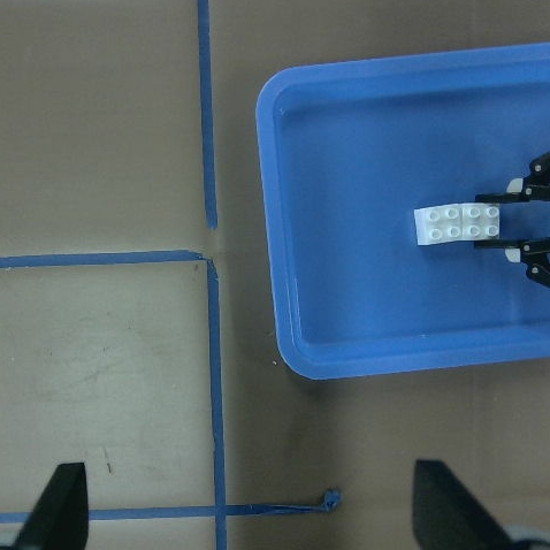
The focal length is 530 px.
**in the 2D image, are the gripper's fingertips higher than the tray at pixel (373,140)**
No.

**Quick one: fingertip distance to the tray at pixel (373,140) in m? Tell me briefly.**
Roughly 0.390 metres.

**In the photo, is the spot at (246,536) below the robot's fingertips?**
Yes.

